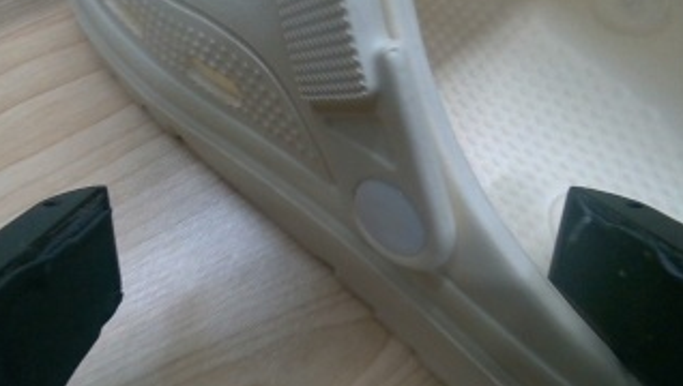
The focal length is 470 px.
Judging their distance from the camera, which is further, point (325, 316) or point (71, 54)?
point (71, 54)

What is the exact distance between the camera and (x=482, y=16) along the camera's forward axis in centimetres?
16.4

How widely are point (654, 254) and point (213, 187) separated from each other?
11.0 cm

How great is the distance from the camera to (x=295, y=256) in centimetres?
13.6

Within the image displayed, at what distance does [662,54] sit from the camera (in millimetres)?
156

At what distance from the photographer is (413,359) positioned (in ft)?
0.423

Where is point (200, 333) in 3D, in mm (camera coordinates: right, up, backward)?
(-39, -39, -123)

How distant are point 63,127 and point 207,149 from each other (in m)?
0.055

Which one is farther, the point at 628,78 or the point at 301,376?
the point at 628,78

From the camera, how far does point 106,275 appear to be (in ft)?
0.266

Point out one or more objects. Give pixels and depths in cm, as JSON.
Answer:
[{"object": "clog", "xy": [280, 116], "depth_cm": 9.8}]

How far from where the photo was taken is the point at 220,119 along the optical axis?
11.3cm

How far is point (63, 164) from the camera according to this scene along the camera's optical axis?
0.137m

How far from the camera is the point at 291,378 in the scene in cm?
12.2

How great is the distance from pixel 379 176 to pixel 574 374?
0.048 m

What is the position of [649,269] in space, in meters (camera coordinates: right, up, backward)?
(0.045, -0.011, -0.072)

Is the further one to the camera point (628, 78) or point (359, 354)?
point (628, 78)

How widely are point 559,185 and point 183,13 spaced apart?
11.2cm
